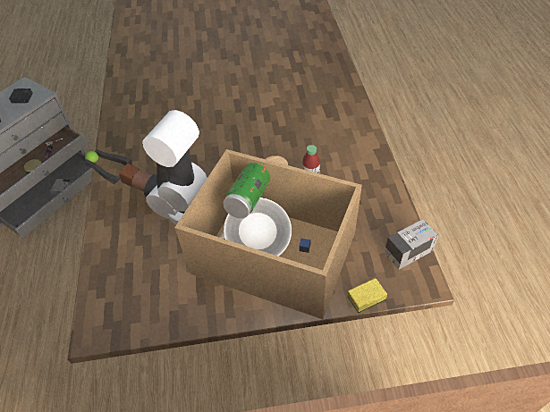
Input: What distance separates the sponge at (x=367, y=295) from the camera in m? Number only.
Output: 1.29
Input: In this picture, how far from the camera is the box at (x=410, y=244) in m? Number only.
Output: 1.33
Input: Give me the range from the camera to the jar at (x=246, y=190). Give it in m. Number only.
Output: 1.28
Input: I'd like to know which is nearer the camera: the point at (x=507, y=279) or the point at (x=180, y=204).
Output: point at (x=180, y=204)
